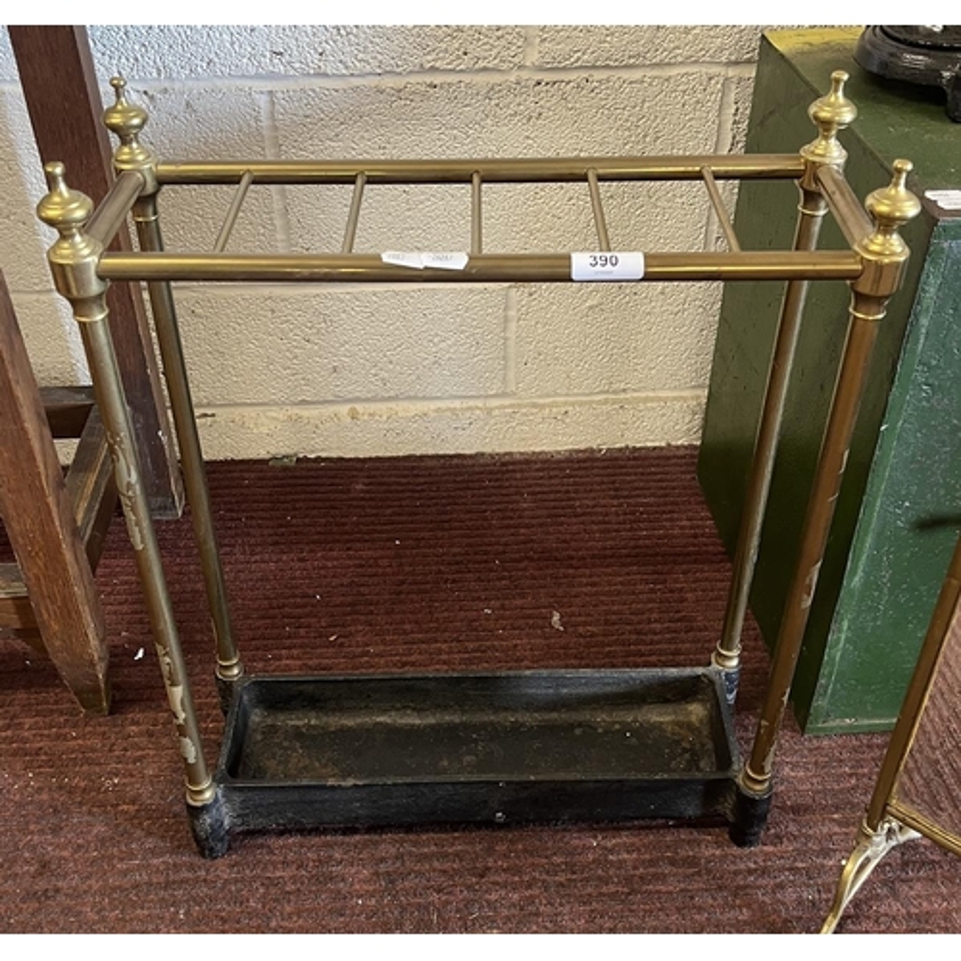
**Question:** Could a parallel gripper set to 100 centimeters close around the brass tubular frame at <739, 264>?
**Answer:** Yes

